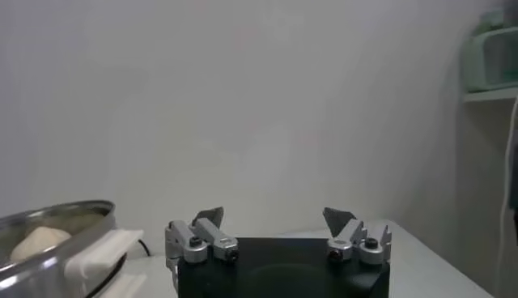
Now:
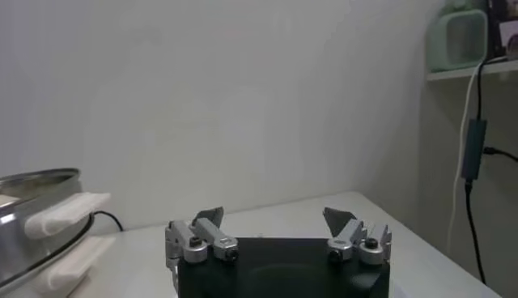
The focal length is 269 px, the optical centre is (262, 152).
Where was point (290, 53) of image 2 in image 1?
[318, 78]
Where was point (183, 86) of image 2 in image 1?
[211, 113]
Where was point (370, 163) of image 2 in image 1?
[403, 188]
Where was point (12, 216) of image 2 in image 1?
[54, 260]
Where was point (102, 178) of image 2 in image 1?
[132, 203]
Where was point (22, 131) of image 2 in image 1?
[61, 158]
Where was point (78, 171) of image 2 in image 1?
[112, 204]
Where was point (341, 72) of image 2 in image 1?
[371, 95]
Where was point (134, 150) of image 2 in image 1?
[163, 176]
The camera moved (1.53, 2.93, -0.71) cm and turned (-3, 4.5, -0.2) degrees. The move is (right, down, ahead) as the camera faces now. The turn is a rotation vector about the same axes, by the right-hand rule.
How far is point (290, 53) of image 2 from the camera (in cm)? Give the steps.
In image 1: (318, 78)
Lens distortion: small
Corrected for the turn = (318, 78) rotated by (3, -4.5, 0.2) degrees = (297, 64)
Shift in y = 64 - 53 = 11 px
Pixels from centre = 64 - 152 = -88 px
Depth = (focal length * move down - pixels from centre * move ahead) / shift = (269 * 2.93 - (-88) * (-0.71)) / 11 = (788.17 - 62.48) / 11 = 725.69 / 11 = 66.0 cm
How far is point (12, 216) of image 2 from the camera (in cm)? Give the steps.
In image 1: (54, 260)
Lens distortion: small
Corrected for the turn = (54, 260) rotated by (3, -4.5, 0.2) degrees = (22, 250)
Shift in y = 250 - 216 = 34 px
Pixels from centre = 250 - 152 = 98 px
Depth = (focal length * move down - pixels from centre * move ahead) / shift = (269 * 2.93 - 98 * (-0.71)) / 34 = (788.17 - (-69.58)) / 34 = 857.75 / 34 = 25.2 cm
